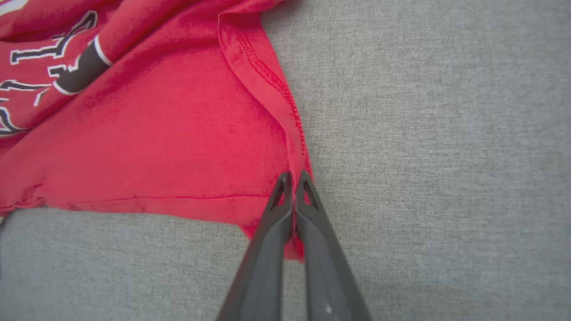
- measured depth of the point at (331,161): 121 millimetres
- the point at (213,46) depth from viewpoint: 140 millimetres
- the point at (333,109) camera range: 127 millimetres
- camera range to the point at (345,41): 136 millimetres
